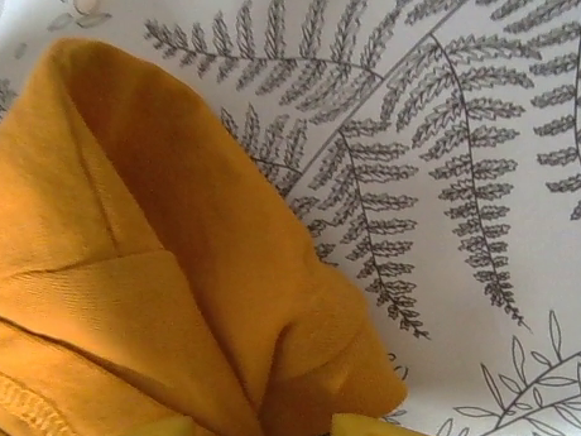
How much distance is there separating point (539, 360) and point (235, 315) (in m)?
0.059

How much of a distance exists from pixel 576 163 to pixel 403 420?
6.0cm

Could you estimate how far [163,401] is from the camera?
0.090m

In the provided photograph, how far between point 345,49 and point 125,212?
0.054 meters

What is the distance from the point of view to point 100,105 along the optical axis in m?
0.094

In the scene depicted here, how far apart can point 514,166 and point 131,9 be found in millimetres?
91

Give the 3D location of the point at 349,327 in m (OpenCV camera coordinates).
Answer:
(0.011, 0.021, 0.094)

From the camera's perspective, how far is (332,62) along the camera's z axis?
0.338 feet

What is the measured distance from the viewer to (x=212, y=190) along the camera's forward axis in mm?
99

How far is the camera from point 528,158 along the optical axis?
9.3 cm

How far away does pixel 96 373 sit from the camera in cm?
9.1

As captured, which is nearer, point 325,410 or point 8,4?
point 325,410

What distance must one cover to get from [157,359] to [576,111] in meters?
0.087

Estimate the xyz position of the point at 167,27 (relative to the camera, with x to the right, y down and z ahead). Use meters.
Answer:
(-0.028, -0.044, 0.114)

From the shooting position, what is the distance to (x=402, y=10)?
9.8 cm

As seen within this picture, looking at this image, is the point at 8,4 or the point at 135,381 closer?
the point at 135,381

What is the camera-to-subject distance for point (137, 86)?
98 mm

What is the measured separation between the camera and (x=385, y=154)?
0.331 ft

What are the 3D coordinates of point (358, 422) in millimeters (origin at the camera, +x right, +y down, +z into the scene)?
(12, 35, 84)

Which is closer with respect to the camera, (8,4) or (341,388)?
(341,388)

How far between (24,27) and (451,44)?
10.6 cm
